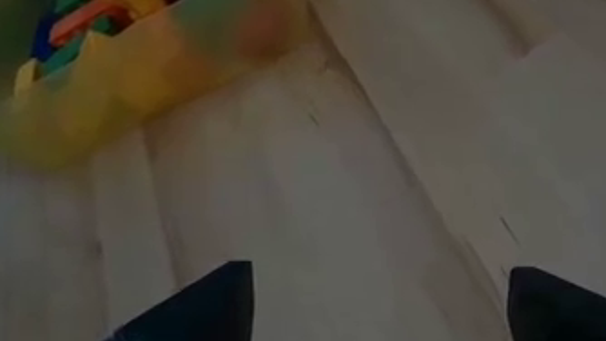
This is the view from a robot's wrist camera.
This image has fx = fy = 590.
Q: Depth-wise, how much farther is the spot at (338, 113) than the spot at (490, 200)? Reply in plain English.
A: The gap is 6.9 cm.
Q: From the camera's point of view, is the spot at (86, 66) or the spot at (294, 269) farther away? Reply in plain English.
A: The spot at (86, 66) is further away.
Q: For the log: distance between the spot at (490, 200) and the spot at (338, 113)? Reply in plain English.
A: Estimated: 10.1 cm.
Q: Guess how far the spot at (200, 238) is from the lens. Reply in plain English.
A: Estimated at 32.2 cm.
